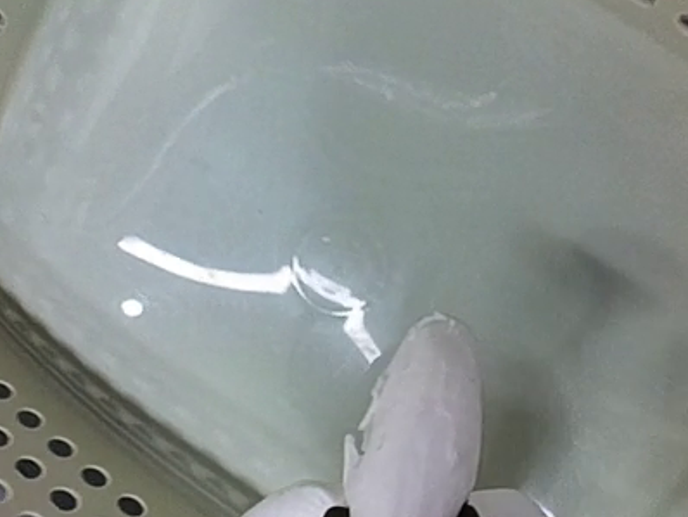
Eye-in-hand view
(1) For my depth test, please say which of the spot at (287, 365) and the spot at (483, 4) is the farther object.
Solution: the spot at (287, 365)
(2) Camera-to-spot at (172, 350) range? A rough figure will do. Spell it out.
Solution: eighteen centimetres
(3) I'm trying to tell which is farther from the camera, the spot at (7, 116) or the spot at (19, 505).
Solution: the spot at (7, 116)
